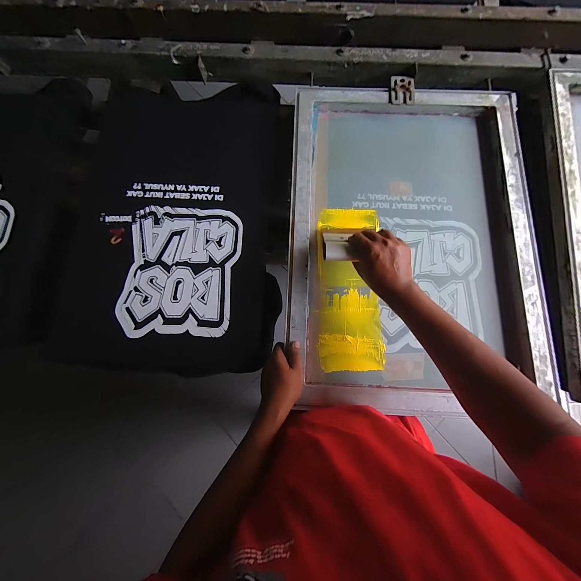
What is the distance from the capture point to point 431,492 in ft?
0.686

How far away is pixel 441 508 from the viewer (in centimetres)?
19.4

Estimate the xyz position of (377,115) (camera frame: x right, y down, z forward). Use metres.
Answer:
(0.197, -0.396, 0.570)

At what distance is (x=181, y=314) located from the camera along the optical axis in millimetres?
490

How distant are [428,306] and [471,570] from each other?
0.273 metres

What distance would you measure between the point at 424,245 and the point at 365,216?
0.430 feet

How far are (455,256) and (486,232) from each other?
83mm

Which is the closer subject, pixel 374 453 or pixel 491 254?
pixel 374 453

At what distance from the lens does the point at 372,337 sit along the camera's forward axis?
478mm

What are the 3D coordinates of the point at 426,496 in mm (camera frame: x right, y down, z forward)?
(112, 170, 206)

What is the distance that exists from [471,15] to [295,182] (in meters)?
0.575

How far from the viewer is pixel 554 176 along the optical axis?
19.88 inches

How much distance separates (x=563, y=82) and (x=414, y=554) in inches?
33.11

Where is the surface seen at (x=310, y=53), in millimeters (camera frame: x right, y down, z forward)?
(45, -524, 555)

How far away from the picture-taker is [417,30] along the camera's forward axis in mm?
604

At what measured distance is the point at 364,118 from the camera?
57.6 centimetres

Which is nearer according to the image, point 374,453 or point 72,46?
point 374,453

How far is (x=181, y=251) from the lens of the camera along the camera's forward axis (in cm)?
51.5

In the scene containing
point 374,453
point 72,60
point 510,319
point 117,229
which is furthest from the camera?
point 72,60

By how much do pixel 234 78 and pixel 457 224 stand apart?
0.622 m

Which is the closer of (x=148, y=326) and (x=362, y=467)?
(x=362, y=467)

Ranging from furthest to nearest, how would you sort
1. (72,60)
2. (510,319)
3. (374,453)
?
(72,60) → (510,319) → (374,453)

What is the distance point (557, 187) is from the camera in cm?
49.8
